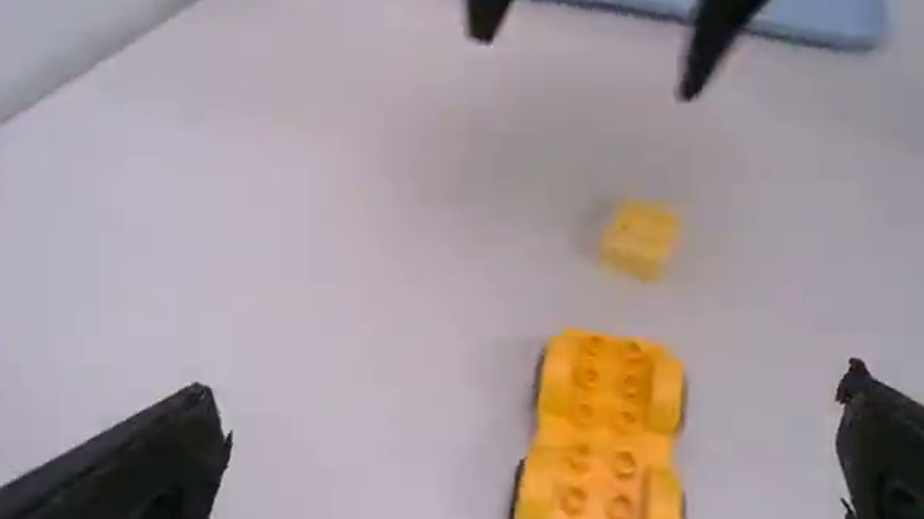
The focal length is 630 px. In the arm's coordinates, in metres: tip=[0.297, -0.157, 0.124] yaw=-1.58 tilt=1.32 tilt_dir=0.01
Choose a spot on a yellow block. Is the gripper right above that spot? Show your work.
Yellow block: at (643, 238)
Going straight down, the gripper lands: below the image
Offset right in the image ≈ 0.049 m
Offset up in the image ≈ 0.174 m
Image right, in the arm's axes = (cos(yaw), sin(yaw)) = (cos(-1.58), sin(-1.58)) = (-0.009, -1.000)
Image up, in the arm's axes = (-sin(yaw), cos(yaw)) = (1.000, -0.009)
Move = offset right · image right + offset up · image up = 0.049 · (-0.009, -1.000) + 0.174 · (1.000, -0.009) = (0.174, -0.051) m
Target = tip + move = (0.297, -0.157) + (0.174, -0.051) = (0.471, -0.208) m
Length of the move = √(0.174² + (-0.051)²) = 0.181 m
Lined up (within 0.02 m)? 0.181 ≥ 0.02, so no
